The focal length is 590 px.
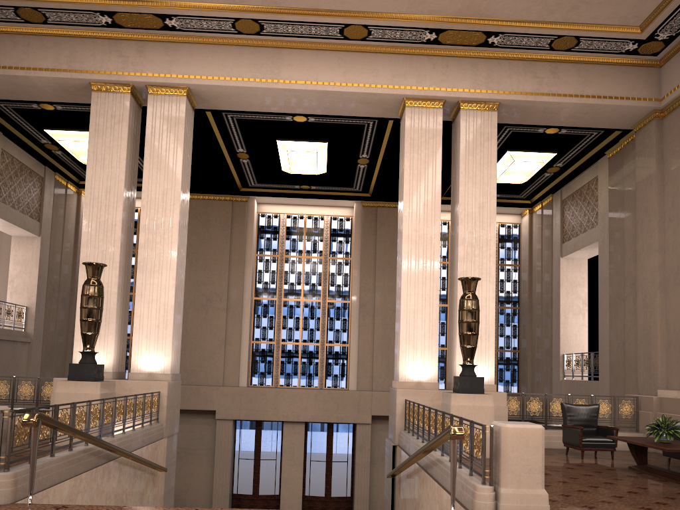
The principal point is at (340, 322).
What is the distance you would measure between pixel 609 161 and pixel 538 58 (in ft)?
11.3

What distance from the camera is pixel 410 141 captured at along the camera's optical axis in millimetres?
10859

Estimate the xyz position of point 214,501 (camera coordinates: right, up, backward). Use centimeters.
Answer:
(-354, -505, -1646)

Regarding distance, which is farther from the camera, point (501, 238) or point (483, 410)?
point (501, 238)

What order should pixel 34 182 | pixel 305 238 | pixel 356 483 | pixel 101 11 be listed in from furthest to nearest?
1. pixel 305 238
2. pixel 356 483
3. pixel 34 182
4. pixel 101 11

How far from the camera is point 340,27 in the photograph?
10.2 meters

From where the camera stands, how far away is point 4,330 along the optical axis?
14.0 m

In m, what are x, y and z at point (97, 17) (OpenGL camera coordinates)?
(-4.23, 5.31, -10.19)

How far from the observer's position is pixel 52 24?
34.2 feet

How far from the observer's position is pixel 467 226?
10.8 meters

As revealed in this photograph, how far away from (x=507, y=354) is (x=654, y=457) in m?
8.59

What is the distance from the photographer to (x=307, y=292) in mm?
17965

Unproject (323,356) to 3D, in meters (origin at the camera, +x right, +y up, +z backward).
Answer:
(-0.49, -1.06, -17.79)

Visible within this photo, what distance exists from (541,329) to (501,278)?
2.27 m

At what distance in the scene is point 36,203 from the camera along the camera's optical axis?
1504cm

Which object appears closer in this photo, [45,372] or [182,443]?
[45,372]

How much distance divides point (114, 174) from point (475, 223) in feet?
21.8

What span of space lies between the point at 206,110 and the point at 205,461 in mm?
9978

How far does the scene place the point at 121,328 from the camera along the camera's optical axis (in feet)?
35.3

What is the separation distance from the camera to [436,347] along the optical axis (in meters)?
10.6

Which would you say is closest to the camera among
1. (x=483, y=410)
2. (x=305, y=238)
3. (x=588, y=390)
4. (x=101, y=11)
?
(x=483, y=410)

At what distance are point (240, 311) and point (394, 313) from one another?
4548 mm

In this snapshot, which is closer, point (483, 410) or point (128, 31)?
point (483, 410)
